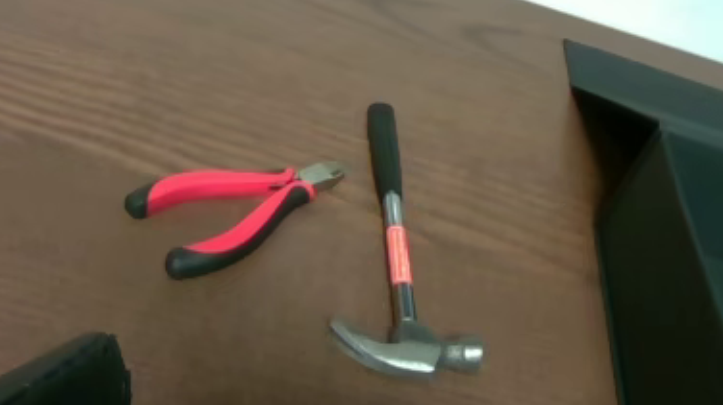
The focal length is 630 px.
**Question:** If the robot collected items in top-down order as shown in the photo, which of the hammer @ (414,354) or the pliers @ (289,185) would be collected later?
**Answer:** The hammer.

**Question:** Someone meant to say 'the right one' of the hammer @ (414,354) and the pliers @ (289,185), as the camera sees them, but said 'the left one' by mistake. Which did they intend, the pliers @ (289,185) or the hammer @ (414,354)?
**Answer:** The hammer.

